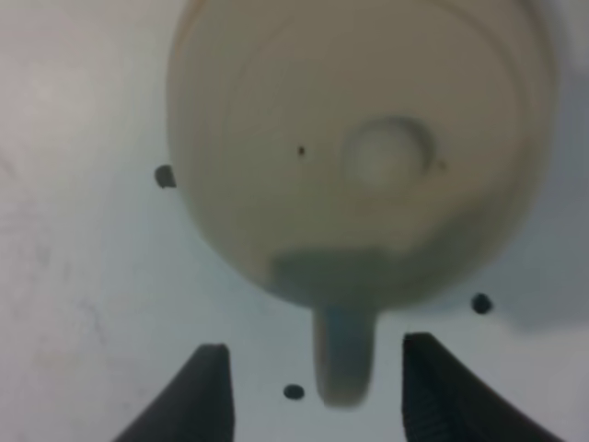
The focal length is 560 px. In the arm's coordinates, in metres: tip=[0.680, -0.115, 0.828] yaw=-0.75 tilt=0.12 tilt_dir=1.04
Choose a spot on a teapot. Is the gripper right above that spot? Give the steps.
Teapot: pixel (358, 139)
Spot straight below the gripper: (303, 261)
Offset right in the image: about 0.016 m
Offset up in the image: about 0.040 m
Image right, in the arm's axes = (cos(yaw), sin(yaw)) = (cos(-0.75), sin(-0.75)) = (0.732, -0.682)
Image up, in the arm's axes = (-sin(yaw), cos(yaw)) = (0.682, 0.732)
Move = offset right * image right + offset up * image up = 0.016 * (0.732, -0.682) + 0.040 * (0.682, 0.732) = (0.039, 0.018) m
Goal = tip + move = (0.680, -0.115) + (0.039, 0.018) = (0.719, -0.097) m
Distance to move = sqrt(0.039^2 + 0.018^2) = 0.043 m
Lined up (within 0.02 m)? 0.043 >= 0.02, so no
